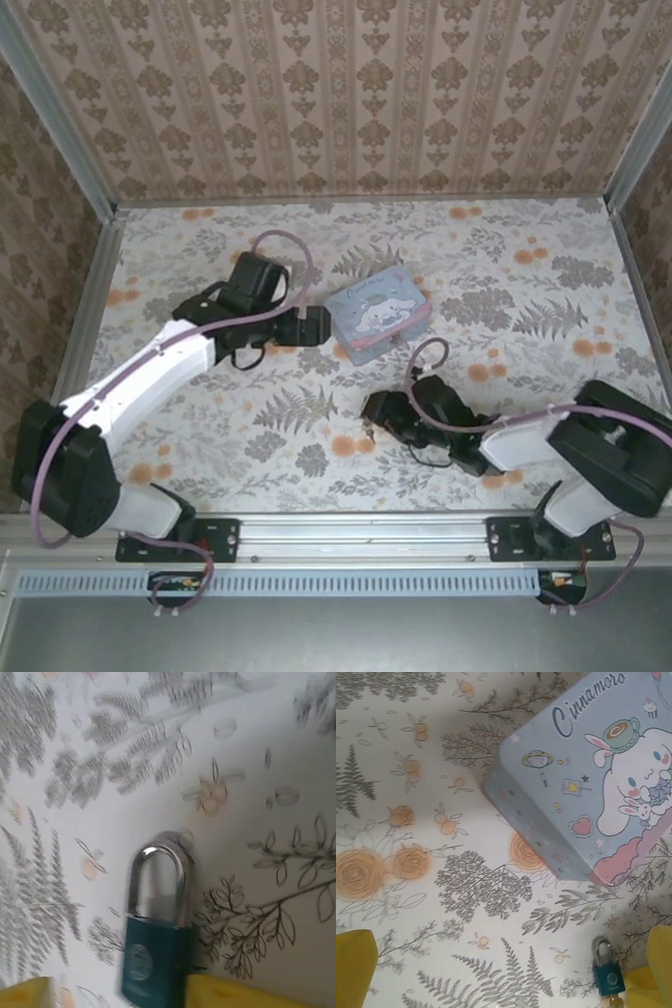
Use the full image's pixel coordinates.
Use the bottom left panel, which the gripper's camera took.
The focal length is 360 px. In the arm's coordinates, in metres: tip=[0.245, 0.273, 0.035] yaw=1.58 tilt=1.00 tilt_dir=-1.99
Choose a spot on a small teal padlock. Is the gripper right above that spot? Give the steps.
Small teal padlock: at (156, 968)
Where the gripper would land: (156, 980)
Error right in the image ≈ -0.001 m
Error up in the image ≈ 0.003 m
Image right, in the arm's axes = (cos(yaw), sin(yaw)) = (cos(1.58), sin(1.58)) = (-0.009, 1.000)
Image up, in the arm's axes = (-sin(yaw), cos(yaw)) = (-1.000, -0.009)
Move = error right · image right + error up · image up = -0.001 · (-0.009, 1.000) + 0.003 · (-1.000, -0.009) = (-0.003, -0.001) m
New position = tip + move = (0.245, 0.273) + (-0.003, -0.001) = (0.242, 0.272) m
Distance to move = √((-0.003)² + (-0.001)²) = 0.003 m
Lined up (within 0.02 m)? 0.003 < 0.02, so yes
